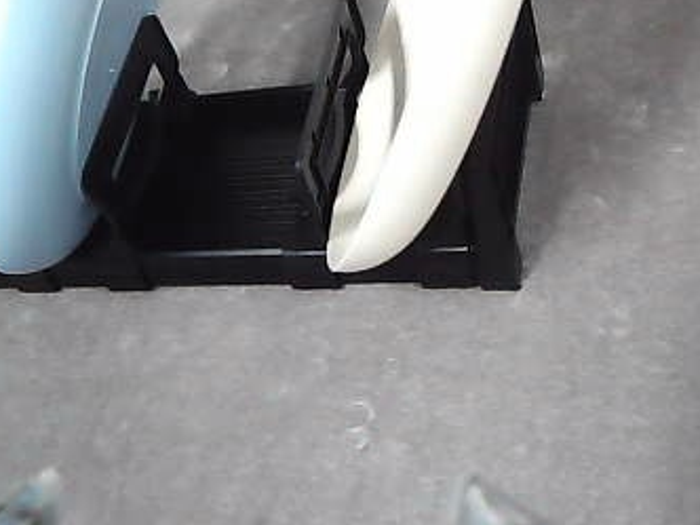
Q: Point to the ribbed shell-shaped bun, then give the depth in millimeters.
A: I can't spot any ribbed shell-shaped bun.
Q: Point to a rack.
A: 205,178
